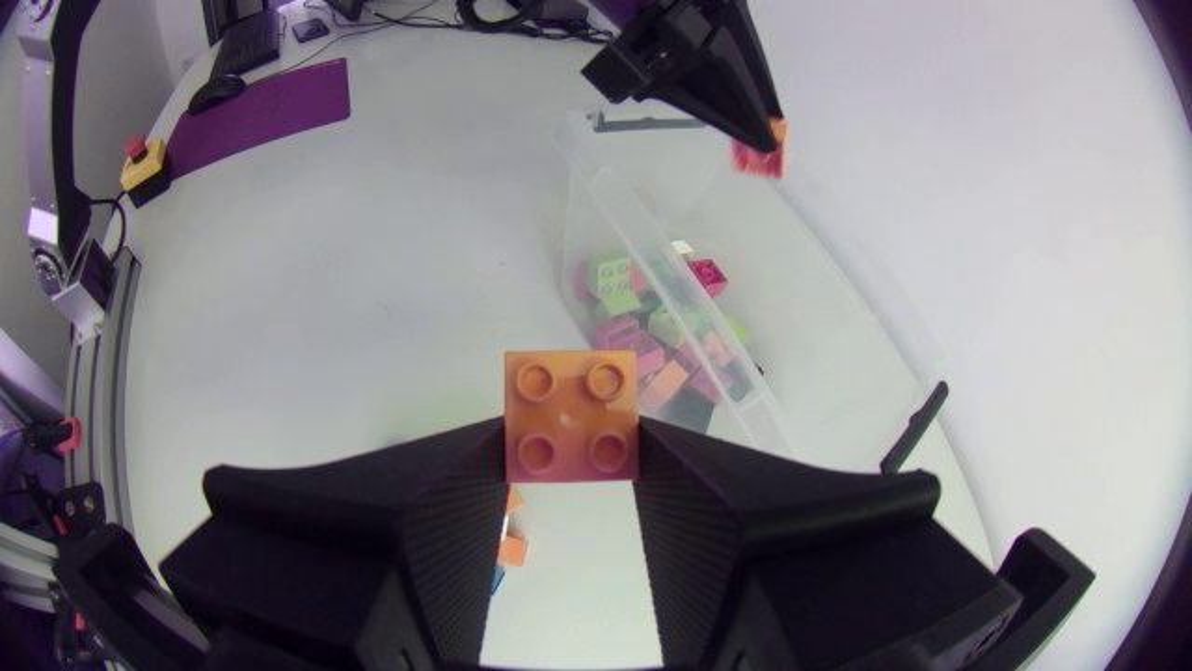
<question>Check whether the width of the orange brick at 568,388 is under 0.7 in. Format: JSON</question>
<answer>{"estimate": false}</answer>
